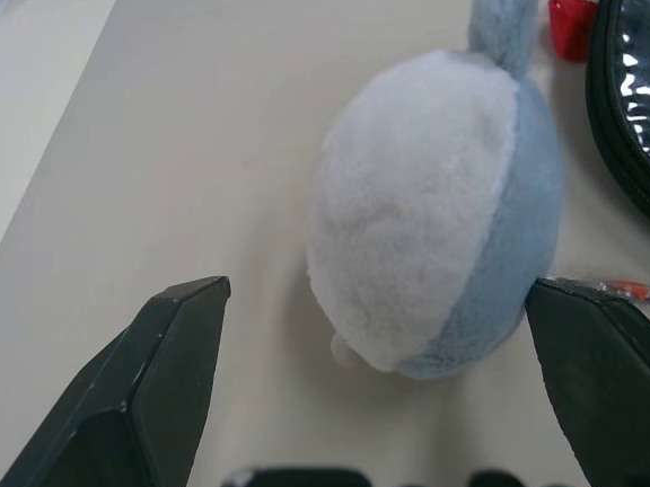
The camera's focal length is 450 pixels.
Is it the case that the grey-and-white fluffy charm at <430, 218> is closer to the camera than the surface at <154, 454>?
no
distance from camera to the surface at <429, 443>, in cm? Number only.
11.2
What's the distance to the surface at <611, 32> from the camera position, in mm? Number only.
149
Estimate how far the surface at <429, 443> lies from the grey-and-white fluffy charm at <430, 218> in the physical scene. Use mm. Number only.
62
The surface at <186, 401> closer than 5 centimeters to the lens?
no
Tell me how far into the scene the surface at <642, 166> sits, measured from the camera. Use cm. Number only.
13.3
